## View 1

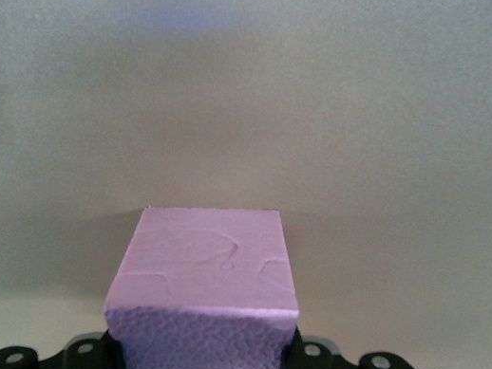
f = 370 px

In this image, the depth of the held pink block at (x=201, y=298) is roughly 4.4 in.
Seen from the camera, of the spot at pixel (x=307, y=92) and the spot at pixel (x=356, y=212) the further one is the spot at pixel (x=356, y=212).
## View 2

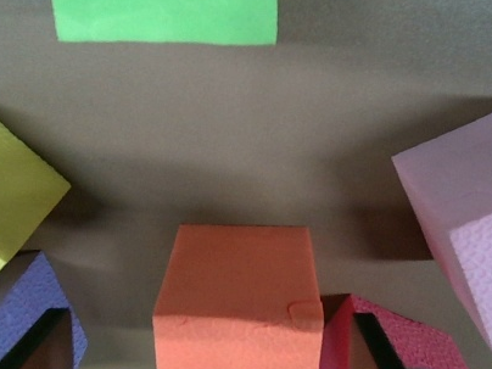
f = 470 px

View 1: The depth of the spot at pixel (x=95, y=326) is 7.9 in.
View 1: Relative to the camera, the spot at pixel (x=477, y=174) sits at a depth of 6.2 in.
